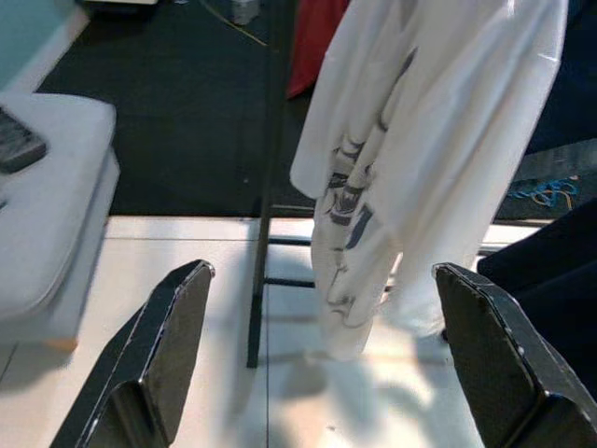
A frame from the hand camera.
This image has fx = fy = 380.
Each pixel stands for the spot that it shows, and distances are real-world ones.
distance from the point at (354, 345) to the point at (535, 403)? 55.4 centimetres
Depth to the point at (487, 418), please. 8.1 centimetres
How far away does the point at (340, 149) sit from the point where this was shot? 50.9 centimetres
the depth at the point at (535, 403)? 6.6 centimetres
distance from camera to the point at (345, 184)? 52.5 centimetres
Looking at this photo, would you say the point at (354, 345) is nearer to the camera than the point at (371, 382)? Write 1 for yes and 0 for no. 1
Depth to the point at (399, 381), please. 82.2 centimetres
